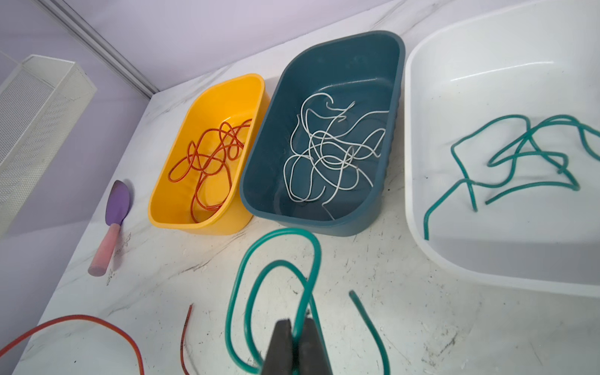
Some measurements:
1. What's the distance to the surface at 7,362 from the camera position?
~471 millimetres
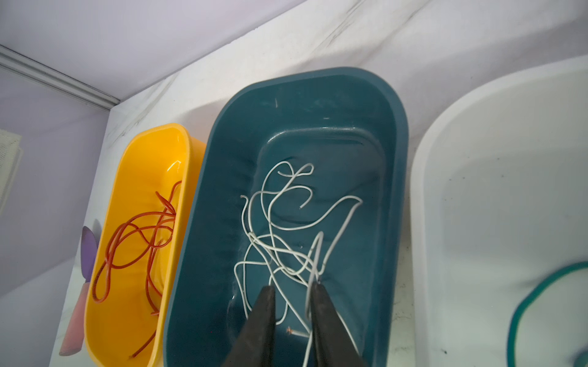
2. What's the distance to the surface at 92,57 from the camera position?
~426 millimetres
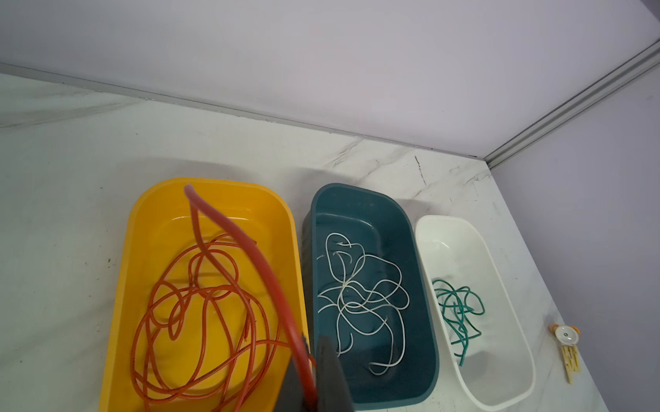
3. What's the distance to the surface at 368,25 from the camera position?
~374 millimetres
